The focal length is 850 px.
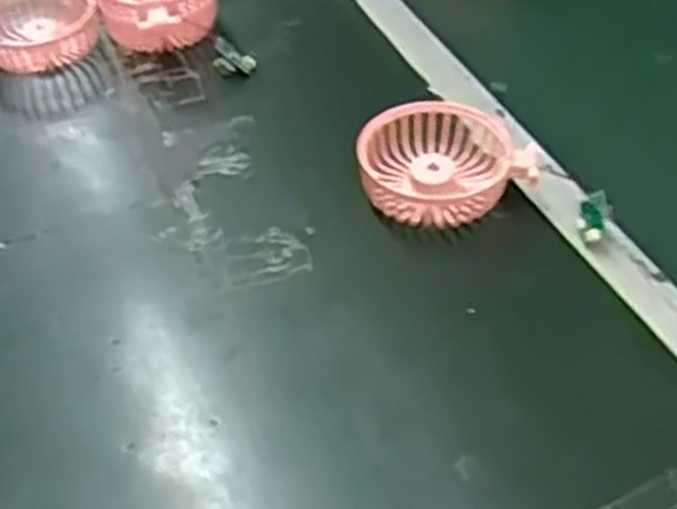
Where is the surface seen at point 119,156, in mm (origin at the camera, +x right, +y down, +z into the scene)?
(-147, -66, 565)

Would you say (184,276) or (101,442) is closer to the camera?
(101,442)

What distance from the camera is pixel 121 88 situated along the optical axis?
0.606 meters

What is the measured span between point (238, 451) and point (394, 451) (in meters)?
0.076

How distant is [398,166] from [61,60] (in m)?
0.272

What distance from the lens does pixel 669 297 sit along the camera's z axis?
1.562 feet

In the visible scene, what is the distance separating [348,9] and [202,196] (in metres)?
0.214

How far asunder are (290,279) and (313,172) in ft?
0.312

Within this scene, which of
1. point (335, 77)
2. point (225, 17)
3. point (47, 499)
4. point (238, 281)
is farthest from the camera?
point (225, 17)

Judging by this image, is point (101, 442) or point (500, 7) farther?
point (500, 7)

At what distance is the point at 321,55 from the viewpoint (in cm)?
63.1

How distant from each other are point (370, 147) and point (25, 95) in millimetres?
273

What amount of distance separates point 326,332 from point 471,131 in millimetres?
167

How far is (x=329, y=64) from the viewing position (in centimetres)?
62.4

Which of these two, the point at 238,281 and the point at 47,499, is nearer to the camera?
the point at 47,499

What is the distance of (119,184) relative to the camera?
547mm

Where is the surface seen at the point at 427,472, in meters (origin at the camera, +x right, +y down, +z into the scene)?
(0.041, 0.101, 0.393)

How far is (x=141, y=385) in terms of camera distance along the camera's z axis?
440mm

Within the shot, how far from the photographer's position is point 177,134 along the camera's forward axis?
1.888 feet

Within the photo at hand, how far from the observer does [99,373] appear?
449mm

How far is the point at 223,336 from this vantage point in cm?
46.1

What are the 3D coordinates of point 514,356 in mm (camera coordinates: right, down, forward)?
(91, 53, 442)

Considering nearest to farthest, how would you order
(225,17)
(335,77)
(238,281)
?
(238,281)
(335,77)
(225,17)
